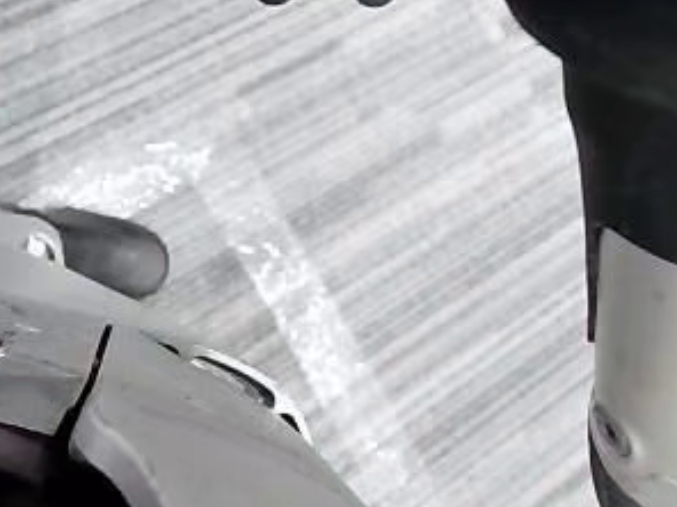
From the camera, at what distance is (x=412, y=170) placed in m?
0.654

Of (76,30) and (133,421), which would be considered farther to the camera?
(76,30)

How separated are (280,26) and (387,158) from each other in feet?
0.519

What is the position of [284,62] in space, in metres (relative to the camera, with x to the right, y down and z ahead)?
(-0.049, -0.174, 0.610)

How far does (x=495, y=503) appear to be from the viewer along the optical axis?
68.6 centimetres

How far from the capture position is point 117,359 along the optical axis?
0.178 meters

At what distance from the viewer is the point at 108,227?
558mm

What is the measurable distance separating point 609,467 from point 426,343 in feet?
1.827

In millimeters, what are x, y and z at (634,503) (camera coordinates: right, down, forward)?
(43, 36, 107)

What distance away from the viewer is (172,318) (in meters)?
0.593

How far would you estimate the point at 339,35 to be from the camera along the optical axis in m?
0.627

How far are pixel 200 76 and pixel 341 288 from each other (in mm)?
228

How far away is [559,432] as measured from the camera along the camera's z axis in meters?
0.702

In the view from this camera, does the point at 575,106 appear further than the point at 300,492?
No

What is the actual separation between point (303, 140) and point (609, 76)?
1.845 feet

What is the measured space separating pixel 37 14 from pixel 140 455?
20.20 inches

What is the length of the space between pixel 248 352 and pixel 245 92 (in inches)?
8.97

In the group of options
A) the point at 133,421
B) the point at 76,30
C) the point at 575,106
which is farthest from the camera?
the point at 76,30

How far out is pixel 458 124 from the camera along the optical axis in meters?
0.667

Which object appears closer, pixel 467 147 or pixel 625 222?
pixel 625 222

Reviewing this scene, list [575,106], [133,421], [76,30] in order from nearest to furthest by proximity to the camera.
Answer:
1. [575,106]
2. [133,421]
3. [76,30]

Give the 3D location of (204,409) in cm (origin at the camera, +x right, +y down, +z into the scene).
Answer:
(-3.1, 3.6, 16.8)

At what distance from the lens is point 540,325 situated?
0.693 m
